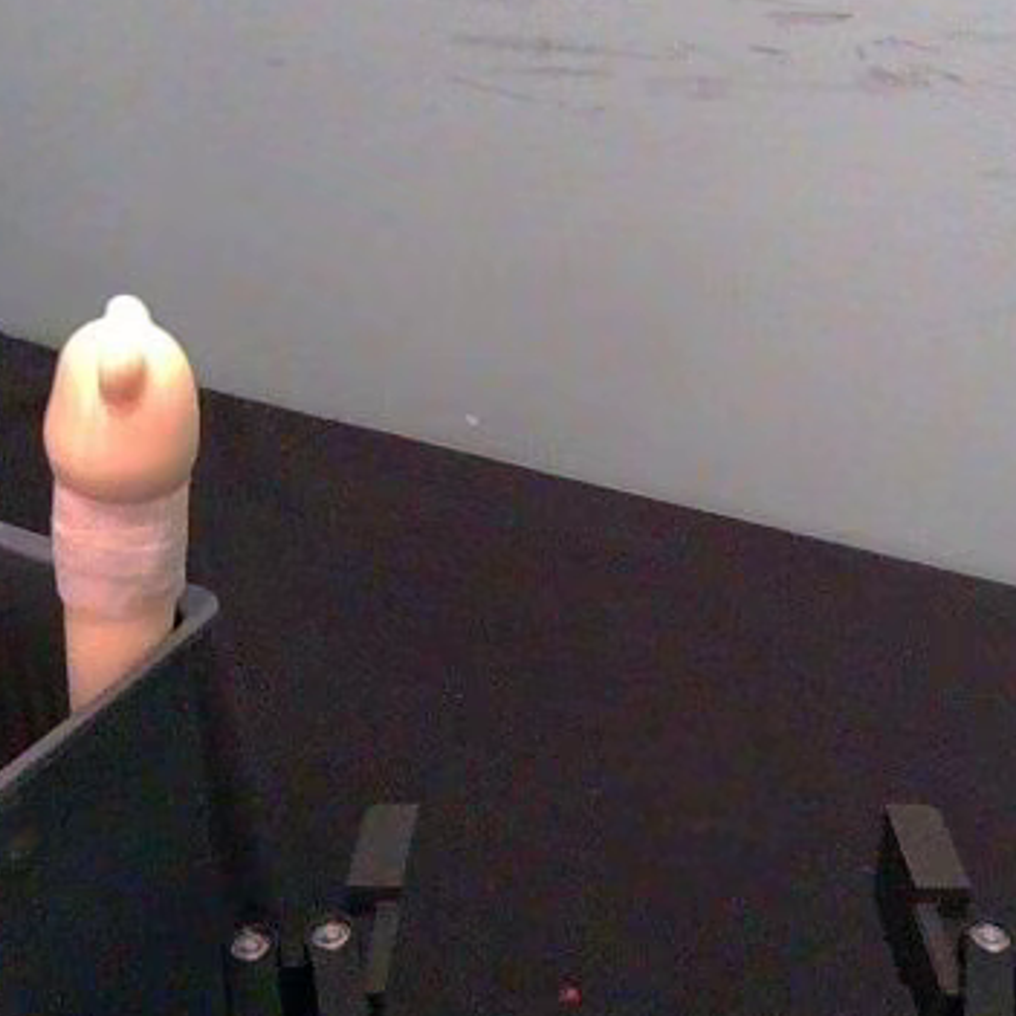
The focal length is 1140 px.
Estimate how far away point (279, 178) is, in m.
0.44
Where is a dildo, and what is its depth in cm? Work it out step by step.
Pixel: (117, 508)
Endpoints: (50, 503), (189, 503)
Apparent size = 189 − 50 = 139 px
True size ≈ 1.5 cm
Distance = focal length × true size / apparent size = 1140 × 1.5 / 139 = 12.3 cm
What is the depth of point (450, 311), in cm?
44.4
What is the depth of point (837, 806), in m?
0.31
